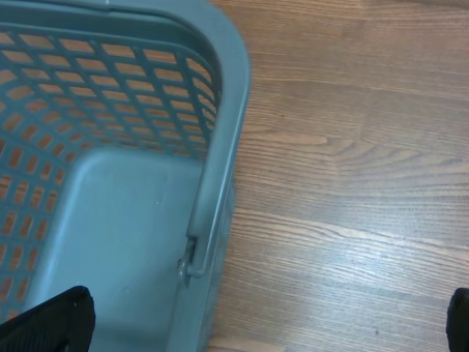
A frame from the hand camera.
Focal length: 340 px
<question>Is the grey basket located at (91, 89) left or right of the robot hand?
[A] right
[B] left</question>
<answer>B</answer>
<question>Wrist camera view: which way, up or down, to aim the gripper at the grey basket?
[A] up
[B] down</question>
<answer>A</answer>
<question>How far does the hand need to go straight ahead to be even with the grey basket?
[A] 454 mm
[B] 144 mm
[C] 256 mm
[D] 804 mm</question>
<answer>C</answer>
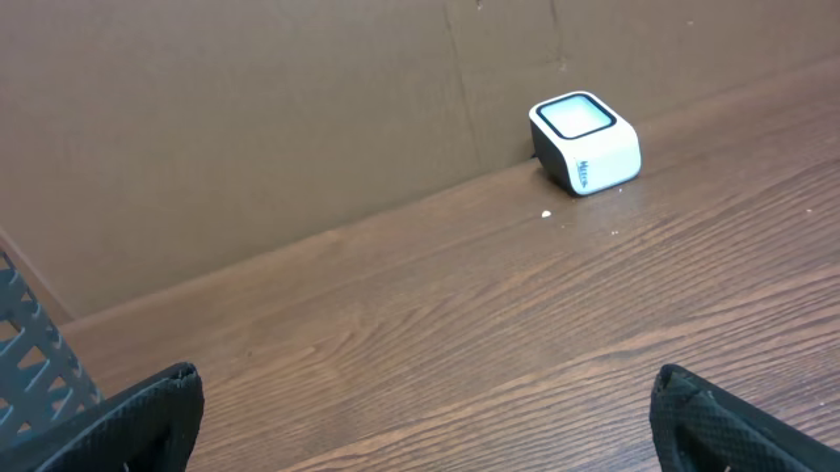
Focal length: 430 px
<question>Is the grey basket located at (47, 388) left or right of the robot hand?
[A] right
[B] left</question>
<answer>B</answer>
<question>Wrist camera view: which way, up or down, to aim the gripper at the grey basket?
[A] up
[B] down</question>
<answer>B</answer>
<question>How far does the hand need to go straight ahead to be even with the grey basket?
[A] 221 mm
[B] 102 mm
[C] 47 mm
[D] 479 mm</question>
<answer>B</answer>
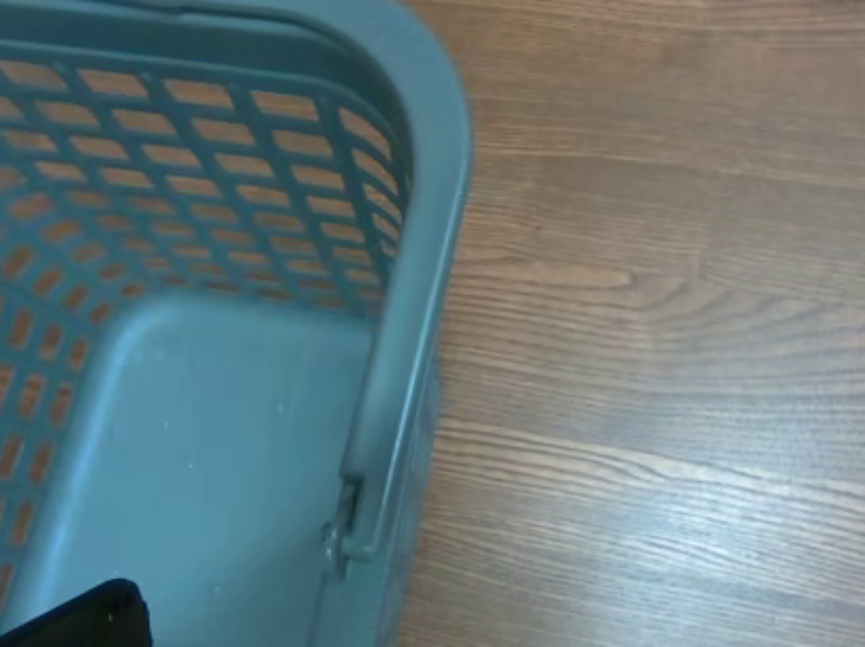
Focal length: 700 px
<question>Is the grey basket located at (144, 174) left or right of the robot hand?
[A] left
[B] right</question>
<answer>A</answer>
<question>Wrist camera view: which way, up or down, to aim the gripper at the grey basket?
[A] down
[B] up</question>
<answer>B</answer>
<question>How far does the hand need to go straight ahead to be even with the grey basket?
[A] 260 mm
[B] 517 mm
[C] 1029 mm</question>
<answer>A</answer>
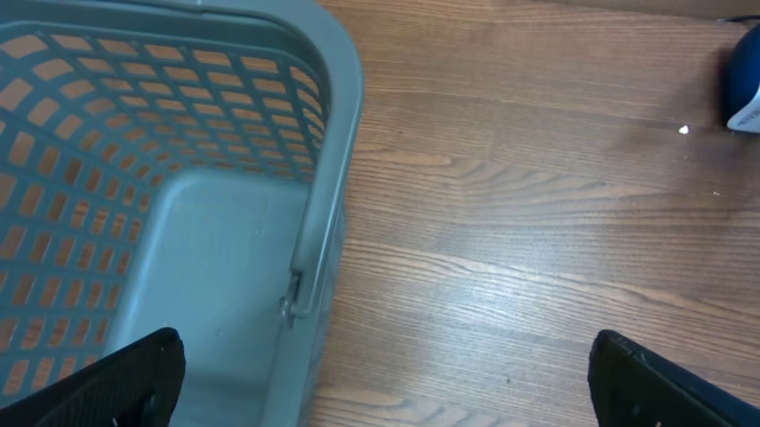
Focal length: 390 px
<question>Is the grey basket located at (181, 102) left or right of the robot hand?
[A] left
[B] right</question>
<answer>A</answer>
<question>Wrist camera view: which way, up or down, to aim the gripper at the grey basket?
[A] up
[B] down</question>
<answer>A</answer>
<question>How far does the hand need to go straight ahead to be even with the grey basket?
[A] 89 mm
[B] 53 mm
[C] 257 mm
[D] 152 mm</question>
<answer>C</answer>
